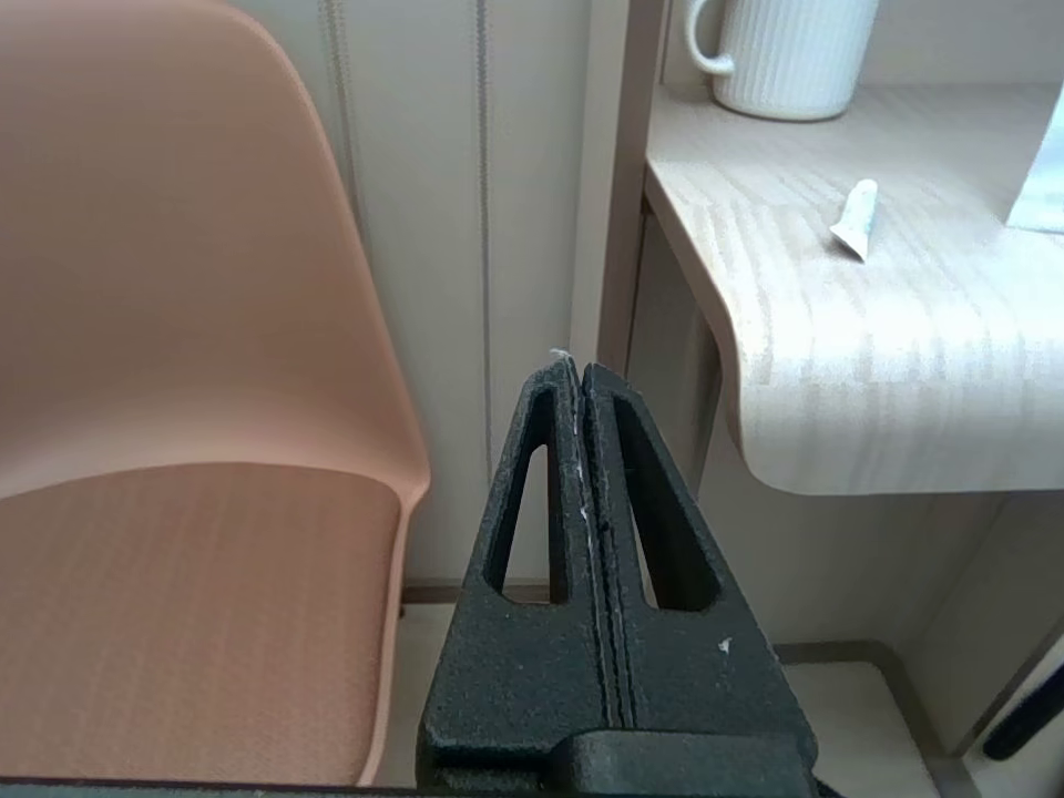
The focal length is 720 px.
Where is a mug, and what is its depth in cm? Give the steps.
Position in the image: (783, 70)
Opposite edges: (693, 60), (862, 60)
Size in pixels = 862 − 693 = 169 px
Physical size ≈ 9.5 cm
Depth = focal length × physical size / size in pixels = 720 × 9.5 / 169 = 40.5 cm
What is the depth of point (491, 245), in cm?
62.0
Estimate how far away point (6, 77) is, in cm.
46.9
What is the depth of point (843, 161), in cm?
36.4
